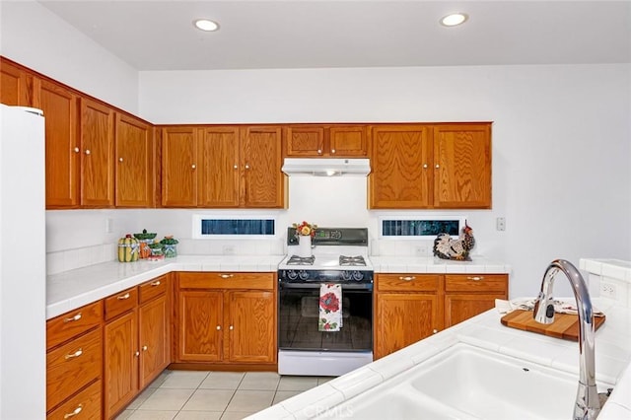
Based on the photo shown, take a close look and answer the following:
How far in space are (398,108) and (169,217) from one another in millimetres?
2508

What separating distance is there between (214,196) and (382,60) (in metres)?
1.98

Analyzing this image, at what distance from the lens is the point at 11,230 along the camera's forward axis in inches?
50.7

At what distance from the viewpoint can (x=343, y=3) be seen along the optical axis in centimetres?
215

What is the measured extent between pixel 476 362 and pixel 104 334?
6.58ft

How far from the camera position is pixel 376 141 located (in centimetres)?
293

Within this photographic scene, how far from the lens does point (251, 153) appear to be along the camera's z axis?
297 cm

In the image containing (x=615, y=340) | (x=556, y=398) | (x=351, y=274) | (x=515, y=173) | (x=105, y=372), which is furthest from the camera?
(x=515, y=173)

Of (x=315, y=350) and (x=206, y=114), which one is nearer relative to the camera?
(x=315, y=350)

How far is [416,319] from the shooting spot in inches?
105

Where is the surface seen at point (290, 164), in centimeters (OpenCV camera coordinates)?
(-22, -39, 283)

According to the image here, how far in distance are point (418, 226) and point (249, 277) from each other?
5.54ft

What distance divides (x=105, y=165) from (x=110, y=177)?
11cm

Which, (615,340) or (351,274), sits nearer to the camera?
(615,340)

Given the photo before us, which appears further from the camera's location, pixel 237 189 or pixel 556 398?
pixel 237 189

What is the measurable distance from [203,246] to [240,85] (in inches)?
64.6

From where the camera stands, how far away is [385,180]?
294 cm

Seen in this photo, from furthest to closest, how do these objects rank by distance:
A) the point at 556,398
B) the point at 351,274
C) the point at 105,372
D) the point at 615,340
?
1. the point at 351,274
2. the point at 105,372
3. the point at 615,340
4. the point at 556,398

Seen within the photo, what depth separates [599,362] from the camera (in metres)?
1.02

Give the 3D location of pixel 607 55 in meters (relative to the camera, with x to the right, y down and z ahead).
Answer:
(2.61, -1.38, 2.95)

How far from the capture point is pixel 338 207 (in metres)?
3.23

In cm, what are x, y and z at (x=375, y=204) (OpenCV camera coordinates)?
(54, -5, 296)

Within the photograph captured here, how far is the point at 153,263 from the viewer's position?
2719mm
